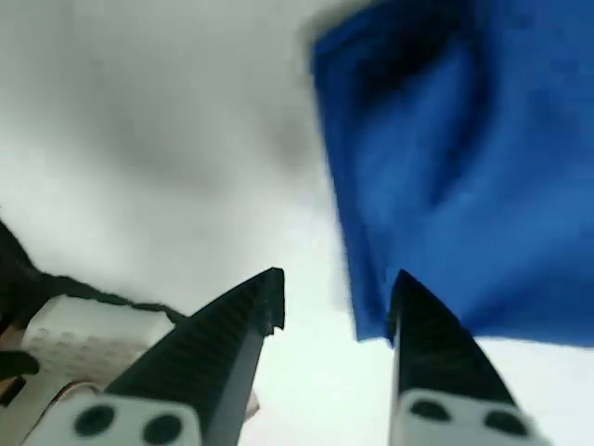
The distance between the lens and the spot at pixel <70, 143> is 0.146 meters.
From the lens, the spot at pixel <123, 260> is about 0.172 meters away.
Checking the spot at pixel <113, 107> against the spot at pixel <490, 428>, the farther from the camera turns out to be the spot at pixel <113, 107>.
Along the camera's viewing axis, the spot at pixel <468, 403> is 0.076 meters out.
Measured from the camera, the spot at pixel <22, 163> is 0.153 meters away.
